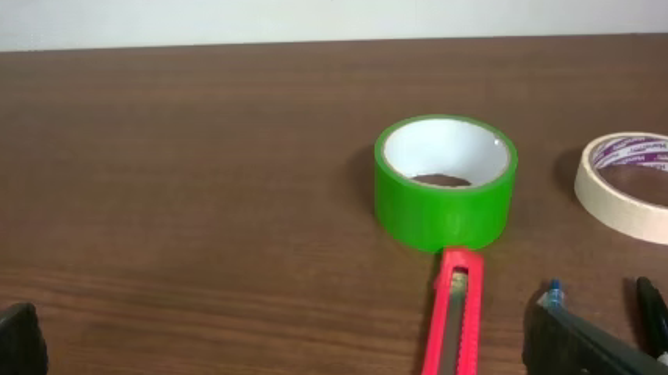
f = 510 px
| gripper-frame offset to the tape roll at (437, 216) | Right 89 mm, then down 96 mm, then forward 190 mm. |
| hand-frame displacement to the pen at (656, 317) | Right 190 mm, then down 120 mm, then forward 129 mm. |
